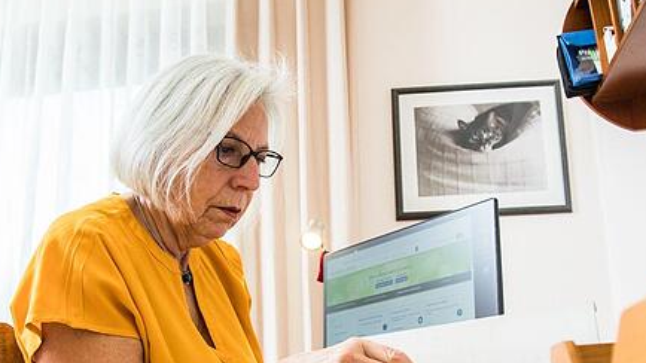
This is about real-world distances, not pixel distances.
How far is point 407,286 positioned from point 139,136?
20.9 inches

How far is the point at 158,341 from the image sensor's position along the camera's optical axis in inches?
37.3

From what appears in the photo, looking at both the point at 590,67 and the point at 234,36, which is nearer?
the point at 590,67

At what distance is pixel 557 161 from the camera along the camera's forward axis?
2.45 m

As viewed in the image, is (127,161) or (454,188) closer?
(127,161)

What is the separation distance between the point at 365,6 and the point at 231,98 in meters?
1.60

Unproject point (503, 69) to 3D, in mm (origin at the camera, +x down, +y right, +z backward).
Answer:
(-384, 619, -2565)

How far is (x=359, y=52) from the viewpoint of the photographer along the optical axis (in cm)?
266

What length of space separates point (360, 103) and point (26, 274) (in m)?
1.74

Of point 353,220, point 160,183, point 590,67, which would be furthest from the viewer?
point 353,220

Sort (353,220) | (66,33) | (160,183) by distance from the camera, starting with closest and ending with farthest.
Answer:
(160,183), (353,220), (66,33)

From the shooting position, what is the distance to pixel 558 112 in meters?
2.49

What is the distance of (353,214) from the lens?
7.93 ft

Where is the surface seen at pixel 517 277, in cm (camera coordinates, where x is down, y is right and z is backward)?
(31, 62, -237)

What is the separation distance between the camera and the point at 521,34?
8.49 feet

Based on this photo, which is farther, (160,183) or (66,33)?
(66,33)

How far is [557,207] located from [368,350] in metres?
1.81

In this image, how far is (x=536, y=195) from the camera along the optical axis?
7.97ft

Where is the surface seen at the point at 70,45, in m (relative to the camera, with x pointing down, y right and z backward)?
(-0.50, -0.92, -2.82)

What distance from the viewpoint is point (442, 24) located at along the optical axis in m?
2.65

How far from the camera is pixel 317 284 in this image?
7.84 ft

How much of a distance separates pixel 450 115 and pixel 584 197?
52 cm

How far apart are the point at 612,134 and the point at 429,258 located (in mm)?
1218
